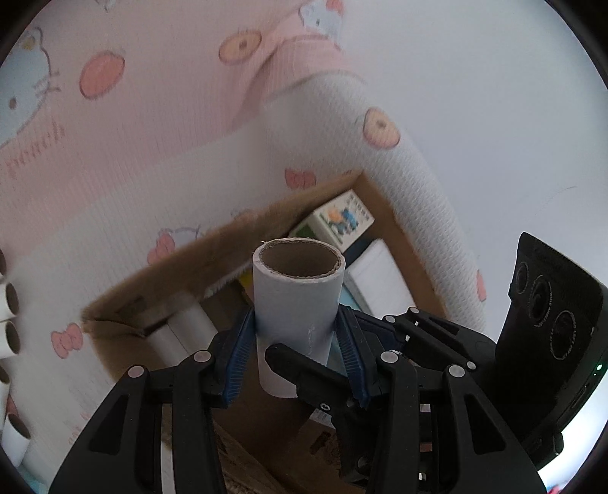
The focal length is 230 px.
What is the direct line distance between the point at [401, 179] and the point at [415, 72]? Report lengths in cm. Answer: 20.6
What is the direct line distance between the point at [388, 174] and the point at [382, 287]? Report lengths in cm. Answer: 13.4
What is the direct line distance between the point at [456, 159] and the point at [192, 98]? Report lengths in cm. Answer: 41.7
